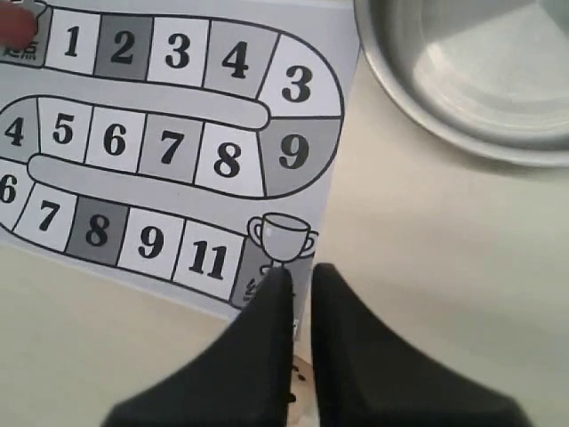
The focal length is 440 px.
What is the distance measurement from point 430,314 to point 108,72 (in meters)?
0.274

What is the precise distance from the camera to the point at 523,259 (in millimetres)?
239

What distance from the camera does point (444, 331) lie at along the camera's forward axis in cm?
25.1

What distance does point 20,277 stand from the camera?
34.9 centimetres

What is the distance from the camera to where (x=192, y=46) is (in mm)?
300

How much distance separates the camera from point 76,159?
1.092ft

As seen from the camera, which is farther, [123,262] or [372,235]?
[123,262]

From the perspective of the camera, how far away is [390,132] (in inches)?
10.22

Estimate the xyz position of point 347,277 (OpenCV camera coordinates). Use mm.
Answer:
(39, 50, 268)

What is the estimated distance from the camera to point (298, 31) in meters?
0.276

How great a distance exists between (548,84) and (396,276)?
0.131m

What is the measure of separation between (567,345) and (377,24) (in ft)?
0.640

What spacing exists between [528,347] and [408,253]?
0.078 metres

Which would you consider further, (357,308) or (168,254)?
(168,254)

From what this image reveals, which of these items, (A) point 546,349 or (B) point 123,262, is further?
(B) point 123,262

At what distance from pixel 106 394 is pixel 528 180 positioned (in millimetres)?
315

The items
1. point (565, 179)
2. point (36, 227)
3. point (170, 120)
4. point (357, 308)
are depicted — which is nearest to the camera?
point (357, 308)

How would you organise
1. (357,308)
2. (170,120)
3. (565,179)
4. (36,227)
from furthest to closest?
(36,227) → (170,120) → (565,179) → (357,308)

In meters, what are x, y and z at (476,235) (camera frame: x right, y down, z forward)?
(0.108, 0.022, 0.246)

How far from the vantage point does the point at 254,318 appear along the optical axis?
87 millimetres

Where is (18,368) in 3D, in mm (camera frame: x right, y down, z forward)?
(-210, 137, 350)

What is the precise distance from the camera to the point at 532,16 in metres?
0.235

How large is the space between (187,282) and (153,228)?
1.81 inches
